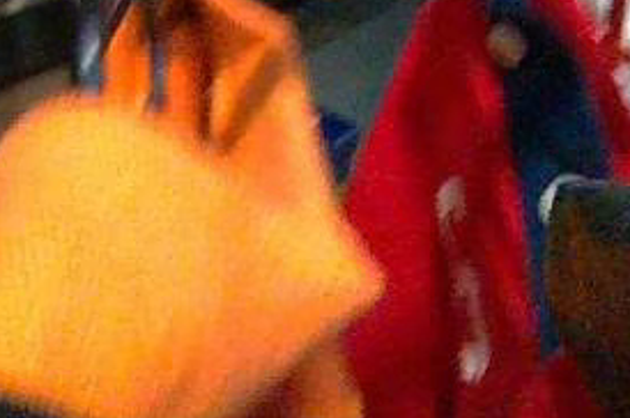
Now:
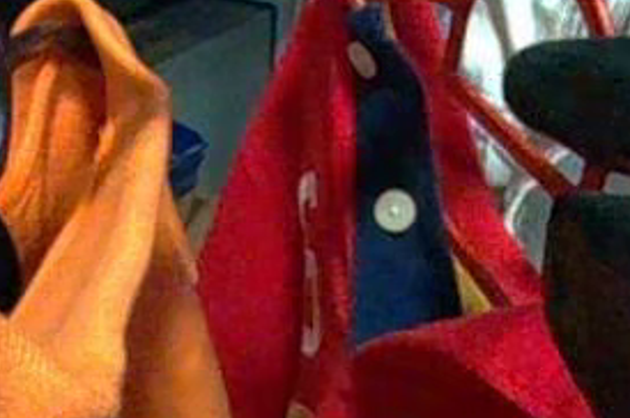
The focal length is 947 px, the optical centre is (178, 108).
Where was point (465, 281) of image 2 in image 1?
out of view
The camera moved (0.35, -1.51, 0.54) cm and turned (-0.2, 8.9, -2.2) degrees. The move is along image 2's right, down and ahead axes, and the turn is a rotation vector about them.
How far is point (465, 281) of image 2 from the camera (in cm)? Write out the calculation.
Same point in image 1: out of view, so can't triangulate
Estimated depth ≈ 30.2 cm
